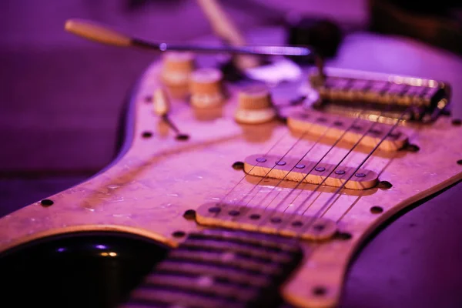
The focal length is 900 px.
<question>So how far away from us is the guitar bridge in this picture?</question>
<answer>About 54.4 centimetres.</answer>
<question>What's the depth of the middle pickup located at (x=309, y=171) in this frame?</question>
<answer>About 45.9 centimetres.</answer>
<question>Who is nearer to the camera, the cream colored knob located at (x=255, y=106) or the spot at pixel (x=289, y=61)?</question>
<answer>The cream colored knob located at (x=255, y=106).</answer>
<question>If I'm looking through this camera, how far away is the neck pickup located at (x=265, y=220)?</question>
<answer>About 41.8 centimetres.</answer>
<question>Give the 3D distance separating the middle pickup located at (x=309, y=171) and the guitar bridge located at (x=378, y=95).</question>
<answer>About 10.8 centimetres.</answer>
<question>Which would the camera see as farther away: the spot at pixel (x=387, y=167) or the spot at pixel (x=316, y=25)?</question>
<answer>The spot at pixel (x=316, y=25).</answer>
